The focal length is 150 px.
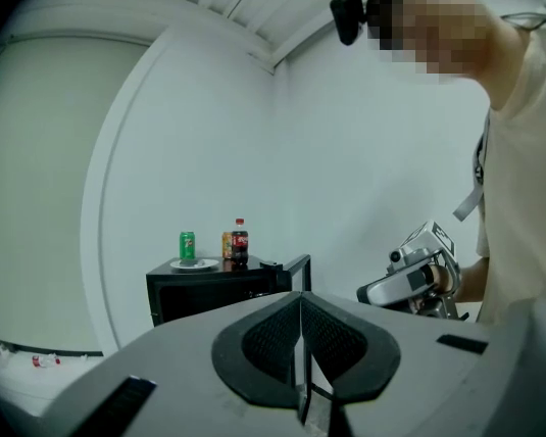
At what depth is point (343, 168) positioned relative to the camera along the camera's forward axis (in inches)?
27.09

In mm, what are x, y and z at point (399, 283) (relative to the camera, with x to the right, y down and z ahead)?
(129, 69, 121)

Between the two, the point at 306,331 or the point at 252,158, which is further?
the point at 252,158

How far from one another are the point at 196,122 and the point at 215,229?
624mm

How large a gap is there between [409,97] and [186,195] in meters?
1.177

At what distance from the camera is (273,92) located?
112.3cm

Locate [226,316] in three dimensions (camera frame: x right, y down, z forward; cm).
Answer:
(-2.7, 5.3, 7.6)

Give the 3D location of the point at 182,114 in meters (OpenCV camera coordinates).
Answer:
(-0.528, -0.575, 0.730)

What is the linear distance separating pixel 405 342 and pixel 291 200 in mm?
920

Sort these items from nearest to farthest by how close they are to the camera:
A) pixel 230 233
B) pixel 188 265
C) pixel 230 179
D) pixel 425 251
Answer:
1. pixel 425 251
2. pixel 188 265
3. pixel 230 233
4. pixel 230 179

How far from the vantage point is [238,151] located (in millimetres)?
925

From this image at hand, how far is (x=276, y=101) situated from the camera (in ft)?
3.566

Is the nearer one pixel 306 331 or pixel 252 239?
pixel 306 331

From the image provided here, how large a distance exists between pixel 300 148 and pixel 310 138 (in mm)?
90

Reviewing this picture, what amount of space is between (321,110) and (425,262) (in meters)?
0.996

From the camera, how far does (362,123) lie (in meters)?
0.610

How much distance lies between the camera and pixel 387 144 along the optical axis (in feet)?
1.721

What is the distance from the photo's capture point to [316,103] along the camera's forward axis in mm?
835

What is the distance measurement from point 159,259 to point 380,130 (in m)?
1.185

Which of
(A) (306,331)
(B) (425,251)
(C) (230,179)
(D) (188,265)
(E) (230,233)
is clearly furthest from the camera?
(C) (230,179)

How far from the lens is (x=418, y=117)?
1.339 ft

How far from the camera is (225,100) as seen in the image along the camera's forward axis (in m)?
0.881

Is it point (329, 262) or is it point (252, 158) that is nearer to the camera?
point (329, 262)
